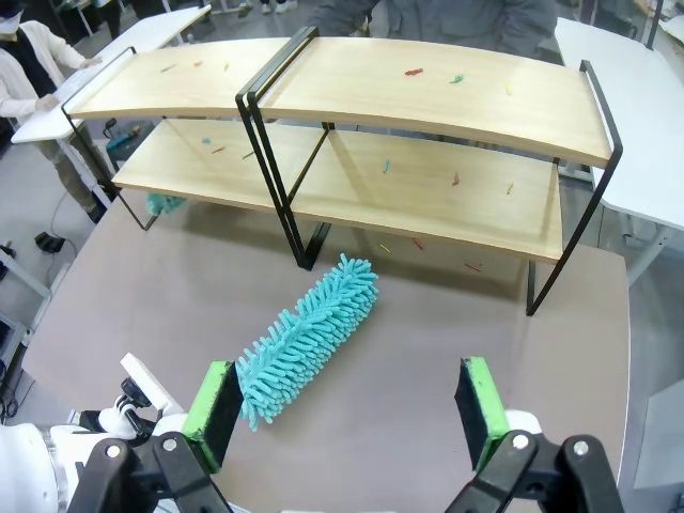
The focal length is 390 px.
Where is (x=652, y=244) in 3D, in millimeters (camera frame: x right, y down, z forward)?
(838, -53, 807)

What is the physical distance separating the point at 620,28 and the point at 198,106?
2.955 metres

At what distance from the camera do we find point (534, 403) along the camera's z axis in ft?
1.681

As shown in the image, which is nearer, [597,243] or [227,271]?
[227,271]

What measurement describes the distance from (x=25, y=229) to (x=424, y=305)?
287.1 cm

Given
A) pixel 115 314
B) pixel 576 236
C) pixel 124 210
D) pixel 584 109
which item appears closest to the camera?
pixel 584 109

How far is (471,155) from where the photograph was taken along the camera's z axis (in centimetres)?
58.1

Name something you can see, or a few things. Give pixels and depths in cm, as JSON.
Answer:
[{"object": "duster", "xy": [311, 337], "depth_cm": 49.8}, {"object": "shelves", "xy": [428, 87], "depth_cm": 39.6}]

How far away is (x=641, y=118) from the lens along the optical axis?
0.816 meters

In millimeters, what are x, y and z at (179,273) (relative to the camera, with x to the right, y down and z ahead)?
(-327, 18, 728)

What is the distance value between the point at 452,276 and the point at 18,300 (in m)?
2.448

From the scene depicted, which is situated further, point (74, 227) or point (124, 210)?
point (74, 227)

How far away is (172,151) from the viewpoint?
2.281ft

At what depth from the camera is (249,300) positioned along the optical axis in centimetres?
67.5

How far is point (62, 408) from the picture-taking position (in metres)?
1.356

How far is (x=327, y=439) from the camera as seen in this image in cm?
53.1

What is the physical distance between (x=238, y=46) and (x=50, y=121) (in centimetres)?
139.7

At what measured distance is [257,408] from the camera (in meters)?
0.439
